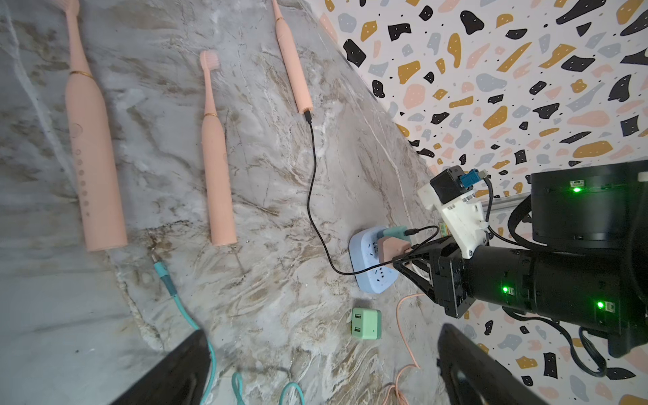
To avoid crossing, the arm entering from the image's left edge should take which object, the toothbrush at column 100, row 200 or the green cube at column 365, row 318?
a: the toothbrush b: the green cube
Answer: a: the toothbrush
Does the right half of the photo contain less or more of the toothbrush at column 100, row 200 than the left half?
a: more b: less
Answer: b: less
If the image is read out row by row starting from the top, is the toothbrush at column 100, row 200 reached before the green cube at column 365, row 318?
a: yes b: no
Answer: a: yes
